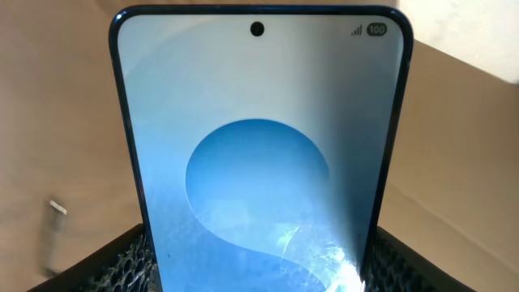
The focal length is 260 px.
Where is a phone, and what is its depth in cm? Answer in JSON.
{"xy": [260, 86], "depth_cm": 7.1}
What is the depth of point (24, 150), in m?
0.21
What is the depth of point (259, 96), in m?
0.07
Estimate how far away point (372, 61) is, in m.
0.07
